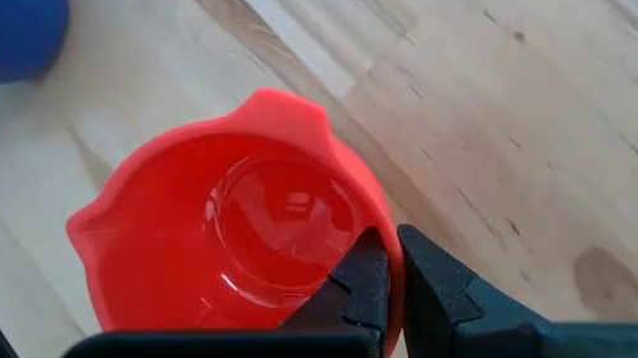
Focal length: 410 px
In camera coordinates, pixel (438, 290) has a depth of 6.8 cm.
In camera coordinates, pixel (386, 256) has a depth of 8.5 cm.
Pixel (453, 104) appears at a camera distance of 13.4 cm.
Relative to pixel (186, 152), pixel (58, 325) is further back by 10.8 cm.
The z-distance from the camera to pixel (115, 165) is 19.7 cm.
